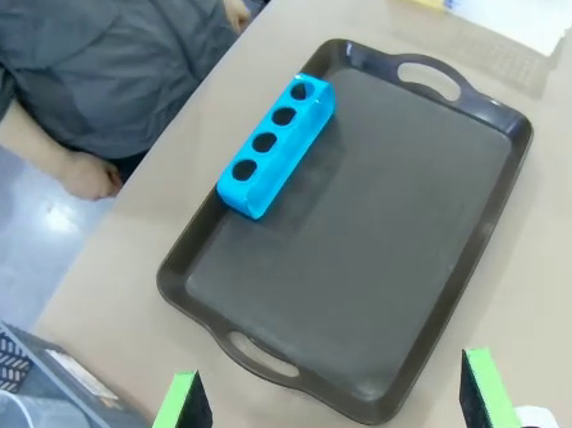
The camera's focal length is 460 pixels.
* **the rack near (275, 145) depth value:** 486 millimeters
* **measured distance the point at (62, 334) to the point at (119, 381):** 102 millimeters
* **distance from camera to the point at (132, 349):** 485 millimeters
